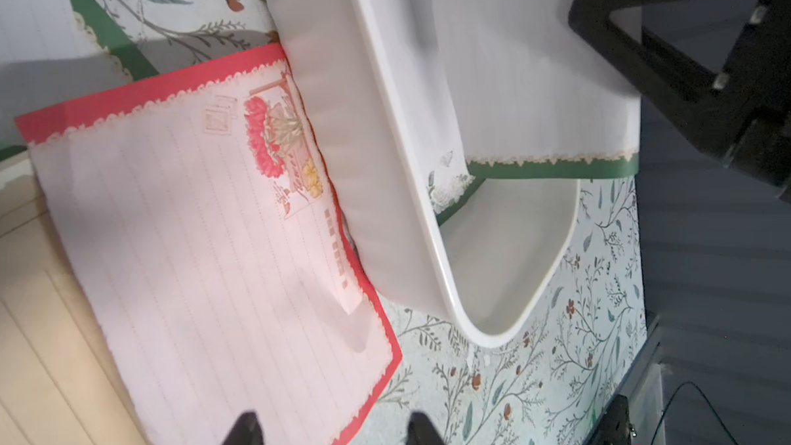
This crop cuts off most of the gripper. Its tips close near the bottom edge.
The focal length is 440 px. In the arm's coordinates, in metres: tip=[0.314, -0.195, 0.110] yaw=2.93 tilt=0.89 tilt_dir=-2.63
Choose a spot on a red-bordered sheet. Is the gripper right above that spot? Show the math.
Red-bordered sheet: pixel (228, 289)
Where the gripper would land: (179, 354)
Gap right in the picture ≈ 0.020 m
Gap up in the picture ≈ 0.019 m
Picture right, in the arm's axes = (cos(yaw), sin(yaw)) = (cos(2.93), sin(2.93)) = (-0.978, 0.210)
Picture up, in the arm's axes = (-sin(yaw), cos(yaw)) = (-0.210, -0.978)
Move = gap right · picture right + gap up · picture up = 0.020 · (-0.978, 0.210) + 0.019 · (-0.210, -0.978) = (-0.024, -0.014) m
New position = tip + move = (0.314, -0.195) + (-0.024, -0.014) = (0.290, -0.209) m
Length of the move = √((-0.024)² + (-0.014)²) = 0.028 m
Lined up (within 0.02 m)? 0.028 ≥ 0.02, so no
